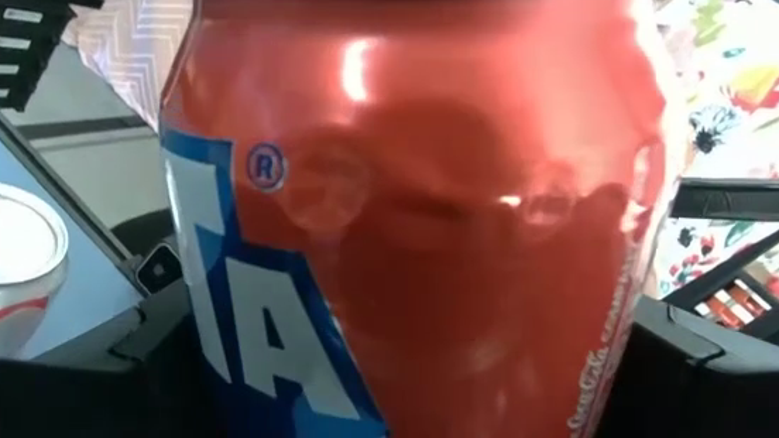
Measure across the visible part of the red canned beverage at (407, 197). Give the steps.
True size ≈ 6.7 cm
Opposite edges: (171, 197), (668, 197)
Apparent size = 668 - 171 = 497 px
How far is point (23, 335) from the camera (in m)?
0.216
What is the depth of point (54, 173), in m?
0.394
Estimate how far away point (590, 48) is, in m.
0.054
